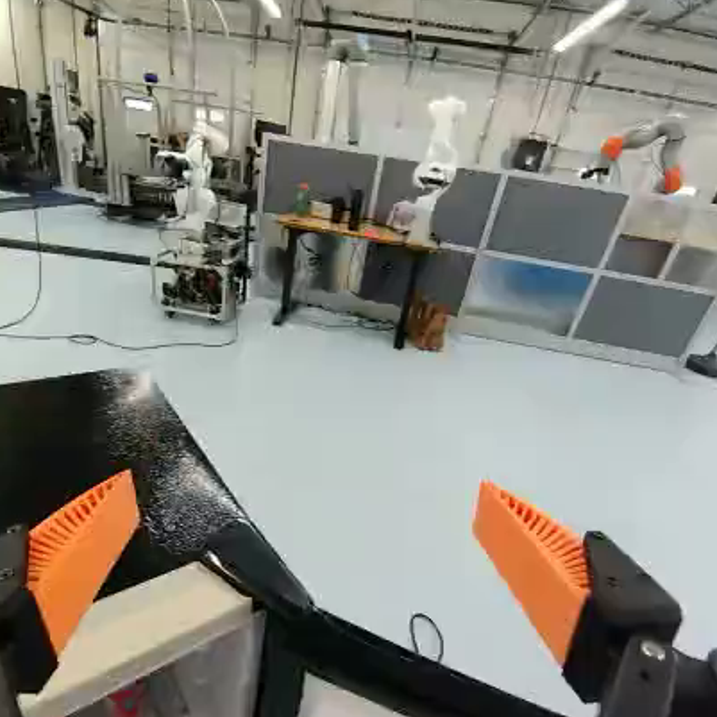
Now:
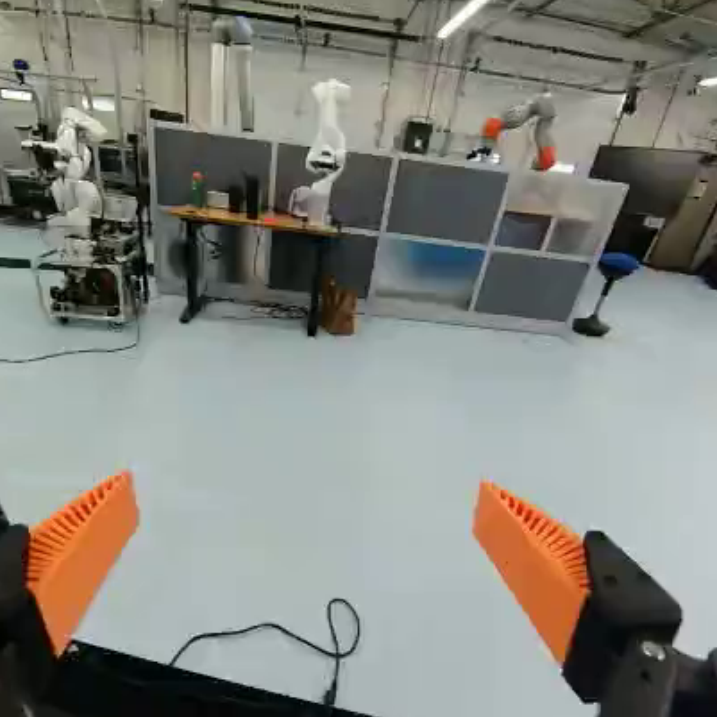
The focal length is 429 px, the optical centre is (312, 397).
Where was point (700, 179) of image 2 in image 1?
out of view
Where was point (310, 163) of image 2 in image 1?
[418, 179]
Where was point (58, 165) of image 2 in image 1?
[185, 174]
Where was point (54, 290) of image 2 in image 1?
[165, 286]
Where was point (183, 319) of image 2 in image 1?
[275, 321]
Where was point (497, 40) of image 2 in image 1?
[619, 54]
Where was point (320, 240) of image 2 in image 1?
[418, 254]
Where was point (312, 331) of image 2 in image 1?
[398, 344]
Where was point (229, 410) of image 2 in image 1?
[318, 413]
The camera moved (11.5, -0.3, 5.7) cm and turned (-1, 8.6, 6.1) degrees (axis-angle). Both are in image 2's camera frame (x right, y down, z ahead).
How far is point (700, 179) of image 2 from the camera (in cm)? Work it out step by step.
Match in image 1: out of view, so can't triangulate
Depth: about 665.6 cm
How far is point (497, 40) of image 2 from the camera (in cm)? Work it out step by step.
Match in image 1: (619, 54)
Lens distortion: too large to triangulate
Depth: about 670.0 cm
